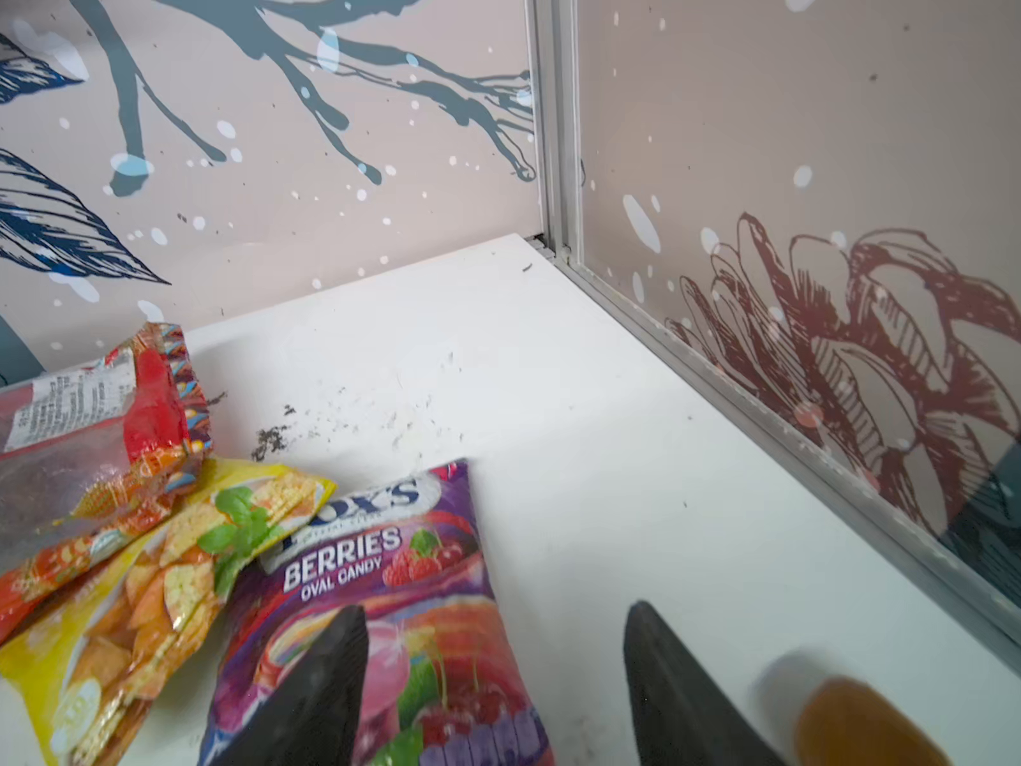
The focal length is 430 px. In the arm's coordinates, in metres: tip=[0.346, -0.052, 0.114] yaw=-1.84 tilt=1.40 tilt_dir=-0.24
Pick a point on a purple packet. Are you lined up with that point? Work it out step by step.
Purple packet: pixel (350, 563)
Spot straight below the gripper: (528, 749)
Offset right in the picture ~ -0.073 m
Offset up in the picture ~ 0.060 m
Picture right, in the arm's axes = (cos(yaw), sin(yaw)) = (cos(-1.84), sin(-1.84)) = (-0.266, -0.964)
Picture up, in the arm's axes = (-sin(yaw), cos(yaw)) = (0.964, -0.266)
Move = offset right * picture right + offset up * picture up = -0.073 * (-0.266, -0.964) + 0.060 * (0.964, -0.266) = (0.077, 0.054) m
Goal = tip + move = (0.346, -0.052) + (0.077, 0.054) = (0.423, 0.002) m
Distance to move = sqrt(0.077**2 + 0.054**2) = 0.094 m
Lined up (within 0.02 m)? 0.094 >= 0.02, so no
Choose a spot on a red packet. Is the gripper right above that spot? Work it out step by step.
Red packet: pixel (53, 410)
Spot straight below the gripper: (528, 749)
Offset right in the picture ~ -0.288 m
Offset up in the picture ~ 0.162 m
Picture right, in the arm's axes = (cos(yaw), sin(yaw)) = (cos(-1.84), sin(-1.84)) = (-0.266, -0.964)
Picture up, in the arm's axes = (-sin(yaw), cos(yaw)) = (0.964, -0.266)
Move = offset right * picture right + offset up * picture up = -0.288 * (-0.266, -0.964) + 0.162 * (0.964, -0.266) = (0.233, 0.235) m
Goal = tip + move = (0.346, -0.052) + (0.233, 0.235) = (0.579, 0.183) m
Distance to move = sqrt(0.233**2 + 0.235**2) = 0.331 m
Lined up (within 0.02 m)? 0.331 >= 0.02, so no
